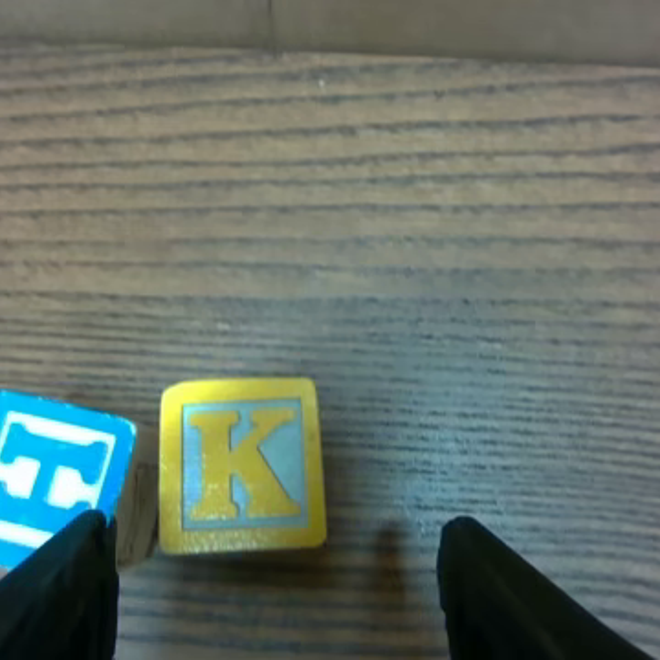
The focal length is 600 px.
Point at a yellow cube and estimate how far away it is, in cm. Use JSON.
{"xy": [241, 484], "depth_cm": 10.8}
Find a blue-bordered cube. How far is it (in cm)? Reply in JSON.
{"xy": [46, 470], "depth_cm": 10.9}
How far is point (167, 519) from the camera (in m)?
0.108
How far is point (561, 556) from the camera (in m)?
0.129
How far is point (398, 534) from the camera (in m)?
0.132
